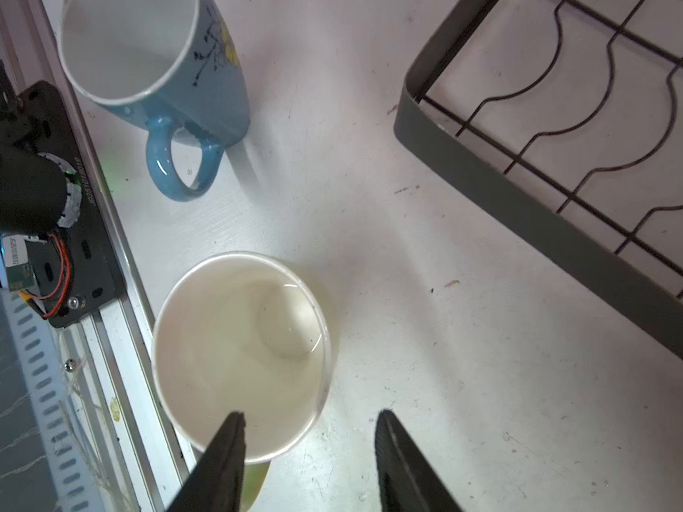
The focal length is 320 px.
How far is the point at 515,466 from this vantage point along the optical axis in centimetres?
22.0

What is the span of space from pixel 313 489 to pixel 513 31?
317 millimetres

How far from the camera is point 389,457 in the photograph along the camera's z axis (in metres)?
0.081

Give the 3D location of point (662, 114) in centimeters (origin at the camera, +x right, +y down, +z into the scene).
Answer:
(17.5, -7.4, 19.8)

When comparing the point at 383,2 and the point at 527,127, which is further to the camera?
the point at 383,2

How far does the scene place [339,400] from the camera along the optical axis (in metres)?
0.231

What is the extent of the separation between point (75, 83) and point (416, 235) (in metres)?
0.214

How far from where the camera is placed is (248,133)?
24.2 cm

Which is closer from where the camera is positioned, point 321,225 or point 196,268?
point 196,268

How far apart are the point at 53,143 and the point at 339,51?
0.253 meters

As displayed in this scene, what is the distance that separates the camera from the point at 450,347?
0.225 metres

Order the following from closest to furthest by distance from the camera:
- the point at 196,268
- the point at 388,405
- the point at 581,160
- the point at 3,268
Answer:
1. the point at 196,268
2. the point at 581,160
3. the point at 388,405
4. the point at 3,268

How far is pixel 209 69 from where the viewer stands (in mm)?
157

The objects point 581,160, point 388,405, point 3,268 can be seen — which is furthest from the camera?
point 3,268

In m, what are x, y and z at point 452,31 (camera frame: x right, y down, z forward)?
(0.058, -0.113, 0.175)

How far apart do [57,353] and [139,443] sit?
0.336 feet

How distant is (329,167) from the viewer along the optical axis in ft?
0.774

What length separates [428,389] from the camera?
22.6cm

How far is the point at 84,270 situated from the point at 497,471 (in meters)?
0.332

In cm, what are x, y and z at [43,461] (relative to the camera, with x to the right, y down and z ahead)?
(-25.0, 16.2, 24.3)

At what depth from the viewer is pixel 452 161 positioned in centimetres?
17.4

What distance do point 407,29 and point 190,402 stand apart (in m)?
0.264
